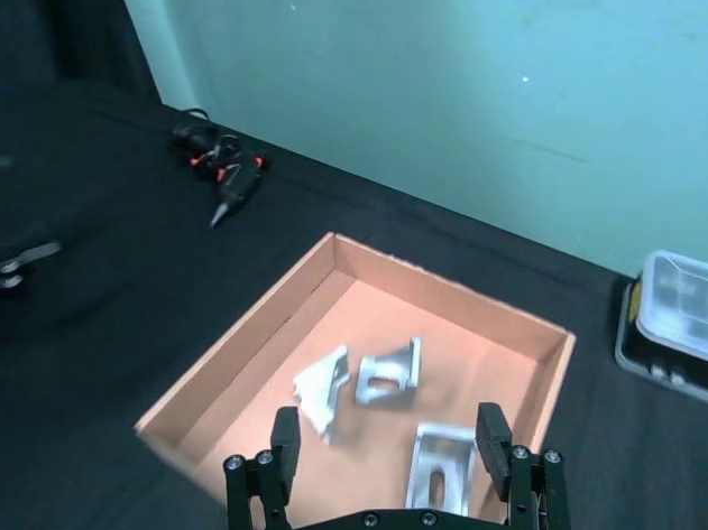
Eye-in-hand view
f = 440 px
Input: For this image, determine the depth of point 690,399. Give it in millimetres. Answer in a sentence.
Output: From the viewpoint of this photo, point 690,399 is 308mm away.
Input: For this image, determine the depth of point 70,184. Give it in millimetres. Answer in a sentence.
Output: From the viewpoint of this photo, point 70,184 is 476mm away.
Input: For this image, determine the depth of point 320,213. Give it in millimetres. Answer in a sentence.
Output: From the viewpoint of this photo, point 320,213 is 449mm away.
